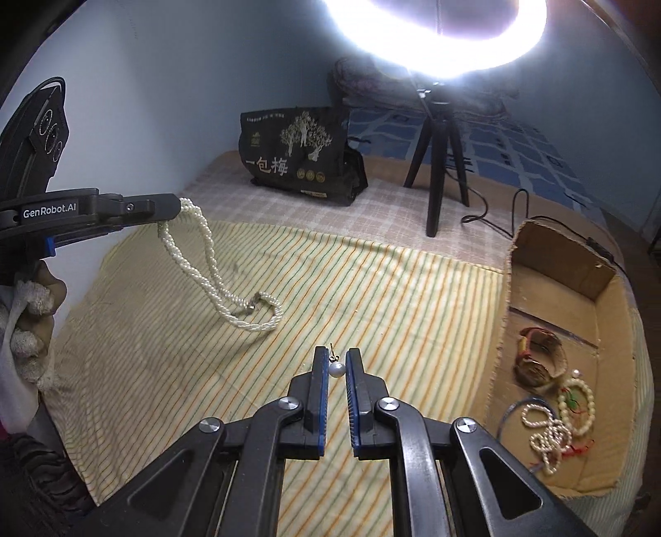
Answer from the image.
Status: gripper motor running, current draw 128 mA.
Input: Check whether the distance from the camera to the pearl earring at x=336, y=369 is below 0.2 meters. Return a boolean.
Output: True
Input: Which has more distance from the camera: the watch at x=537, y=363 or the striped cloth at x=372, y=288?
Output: The striped cloth is the farther one.
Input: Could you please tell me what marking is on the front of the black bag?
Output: It has a pale picture of trees along with some printed writing.
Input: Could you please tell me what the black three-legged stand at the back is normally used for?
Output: It is normally used to hold a light or camera steady.
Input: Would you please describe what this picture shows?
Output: A gripper holds a small pearl earring above a striped cloth, while another gripper on the left holds a pearl necklace, with a cardboard box of jewellery on the right and a lit ring light and a black bag at the back.
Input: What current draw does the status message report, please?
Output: 128 mA
